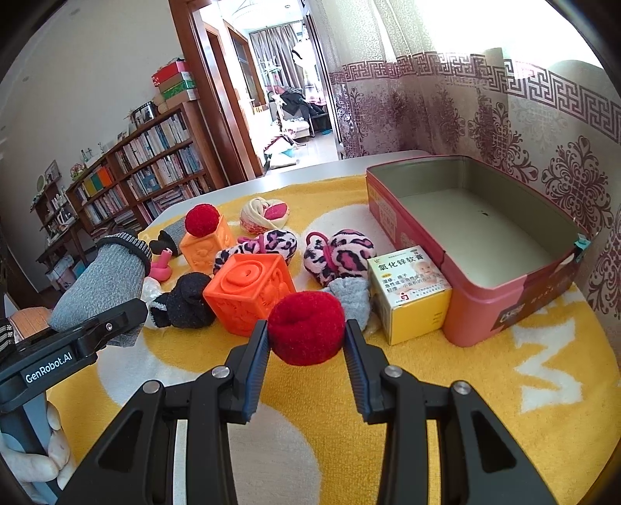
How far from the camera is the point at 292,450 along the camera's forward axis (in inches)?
4.50

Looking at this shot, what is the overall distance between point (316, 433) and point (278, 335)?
0.249ft

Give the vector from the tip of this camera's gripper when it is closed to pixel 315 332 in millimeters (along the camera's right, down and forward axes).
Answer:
(3, -7, -27)

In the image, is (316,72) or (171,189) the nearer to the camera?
(171,189)

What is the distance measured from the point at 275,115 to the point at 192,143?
9.526 feet

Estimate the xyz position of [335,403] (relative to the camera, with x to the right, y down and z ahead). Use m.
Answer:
(0.019, 0.089, 0.135)

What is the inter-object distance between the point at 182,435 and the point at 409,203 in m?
0.364

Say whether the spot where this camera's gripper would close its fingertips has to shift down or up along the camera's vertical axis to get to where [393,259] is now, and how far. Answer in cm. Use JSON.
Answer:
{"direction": "up", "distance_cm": 4.1}

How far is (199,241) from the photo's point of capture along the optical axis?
10.31 inches

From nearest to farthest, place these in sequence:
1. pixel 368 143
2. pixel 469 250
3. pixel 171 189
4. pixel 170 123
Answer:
1. pixel 469 250
2. pixel 368 143
3. pixel 170 123
4. pixel 171 189

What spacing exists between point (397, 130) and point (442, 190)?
0.309 metres

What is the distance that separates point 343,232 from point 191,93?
1.637m

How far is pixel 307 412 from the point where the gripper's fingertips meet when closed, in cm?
5.9

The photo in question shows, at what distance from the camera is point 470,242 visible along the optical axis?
21.3 cm

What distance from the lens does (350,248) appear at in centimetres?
20.1

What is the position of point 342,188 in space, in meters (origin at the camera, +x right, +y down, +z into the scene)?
(0.064, -0.131, 0.393)

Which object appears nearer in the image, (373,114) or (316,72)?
(373,114)

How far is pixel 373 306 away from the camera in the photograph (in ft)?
0.576

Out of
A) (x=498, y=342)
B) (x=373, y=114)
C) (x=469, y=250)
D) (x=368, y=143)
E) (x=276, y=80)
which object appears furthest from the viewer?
(x=276, y=80)

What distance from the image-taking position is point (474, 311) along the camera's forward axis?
11.4 centimetres

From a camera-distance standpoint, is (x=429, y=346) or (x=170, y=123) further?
(x=170, y=123)

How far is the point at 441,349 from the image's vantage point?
0.142 metres

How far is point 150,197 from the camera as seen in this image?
1.540 meters

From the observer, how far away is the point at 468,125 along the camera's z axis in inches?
12.00

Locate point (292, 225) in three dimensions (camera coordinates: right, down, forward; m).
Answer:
(-0.019, -0.057, 0.335)

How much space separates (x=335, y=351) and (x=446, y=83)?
0.477m

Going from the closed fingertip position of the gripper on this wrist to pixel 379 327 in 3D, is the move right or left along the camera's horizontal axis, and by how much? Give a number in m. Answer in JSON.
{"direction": "right", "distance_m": 0.054}
